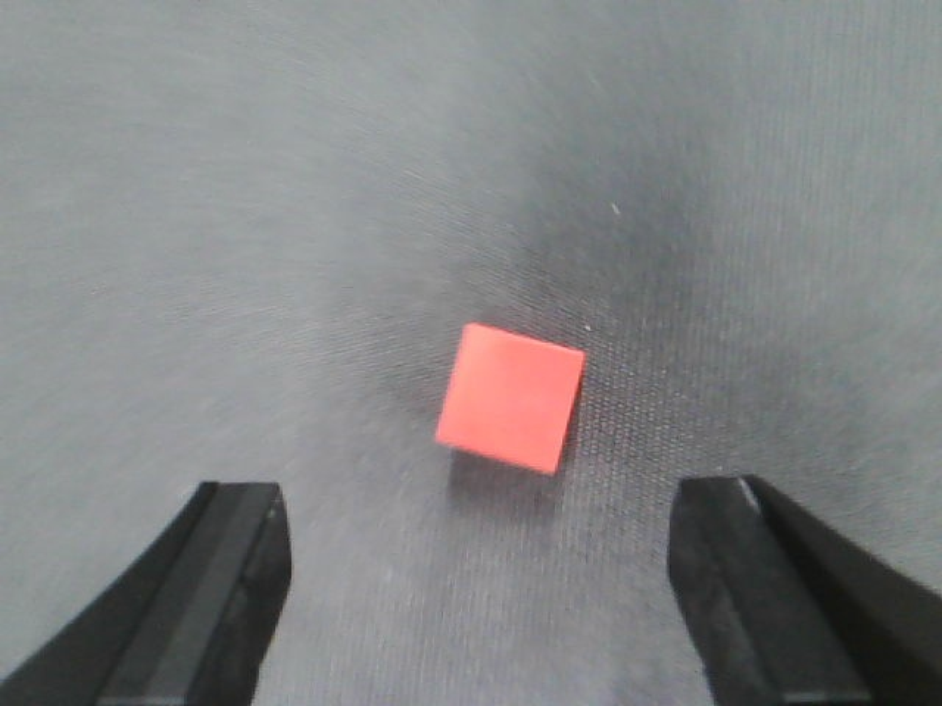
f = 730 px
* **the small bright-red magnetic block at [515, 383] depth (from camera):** 8.1 in
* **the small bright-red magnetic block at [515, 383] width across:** 1.4 in
